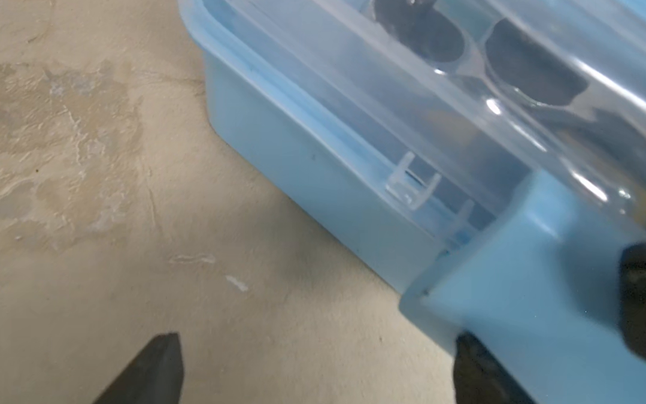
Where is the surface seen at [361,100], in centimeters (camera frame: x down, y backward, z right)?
(-2.7, -10.9, 1.0)

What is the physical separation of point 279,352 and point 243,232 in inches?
1.75

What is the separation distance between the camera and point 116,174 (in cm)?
16.6

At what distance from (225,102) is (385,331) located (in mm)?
106

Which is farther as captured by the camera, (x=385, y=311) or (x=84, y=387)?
(x=385, y=311)

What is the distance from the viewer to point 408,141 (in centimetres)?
10.7

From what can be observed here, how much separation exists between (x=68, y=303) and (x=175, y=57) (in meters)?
0.109

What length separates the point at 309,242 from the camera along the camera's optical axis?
177 mm

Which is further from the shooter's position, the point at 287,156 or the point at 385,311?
the point at 385,311

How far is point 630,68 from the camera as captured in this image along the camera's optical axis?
0.260 ft

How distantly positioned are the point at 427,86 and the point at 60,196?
145mm

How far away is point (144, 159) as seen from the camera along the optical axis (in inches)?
6.74

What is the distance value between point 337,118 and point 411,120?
0.84 inches

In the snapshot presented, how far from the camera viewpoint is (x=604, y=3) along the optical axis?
0.075 m

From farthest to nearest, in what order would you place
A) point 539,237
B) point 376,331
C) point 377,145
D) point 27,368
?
point 376,331, point 27,368, point 377,145, point 539,237

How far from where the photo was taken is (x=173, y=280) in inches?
6.30

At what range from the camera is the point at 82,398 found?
0.143 meters

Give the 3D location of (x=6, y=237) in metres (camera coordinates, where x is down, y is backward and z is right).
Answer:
(0.011, -0.150, -0.117)

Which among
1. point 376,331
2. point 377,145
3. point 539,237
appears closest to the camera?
point 539,237

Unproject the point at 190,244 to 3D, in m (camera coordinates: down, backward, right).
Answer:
(0.015, -0.165, -0.054)

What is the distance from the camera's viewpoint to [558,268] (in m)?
0.081

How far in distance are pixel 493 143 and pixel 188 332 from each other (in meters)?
0.122

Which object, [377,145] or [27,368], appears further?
[27,368]
